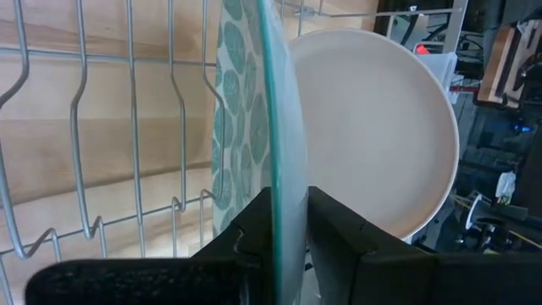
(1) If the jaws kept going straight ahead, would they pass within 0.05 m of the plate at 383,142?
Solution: no
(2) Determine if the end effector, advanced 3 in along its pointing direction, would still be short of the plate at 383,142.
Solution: yes
